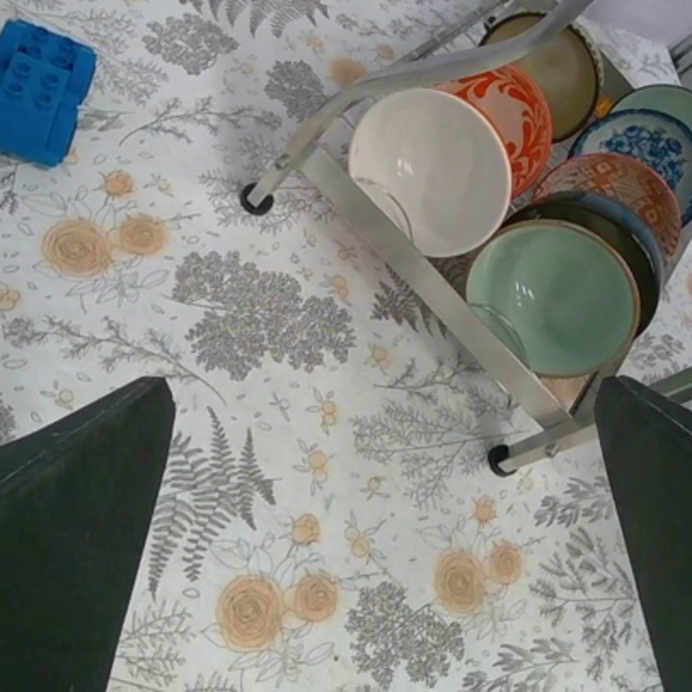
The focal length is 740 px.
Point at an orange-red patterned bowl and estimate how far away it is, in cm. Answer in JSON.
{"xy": [604, 173], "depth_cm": 53.5}
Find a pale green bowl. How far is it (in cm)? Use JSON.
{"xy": [547, 278], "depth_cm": 51.5}
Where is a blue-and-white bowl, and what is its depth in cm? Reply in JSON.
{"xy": [638, 133], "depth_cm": 61.7}
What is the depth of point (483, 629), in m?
0.484
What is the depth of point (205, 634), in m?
0.396
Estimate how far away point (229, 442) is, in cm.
44.7
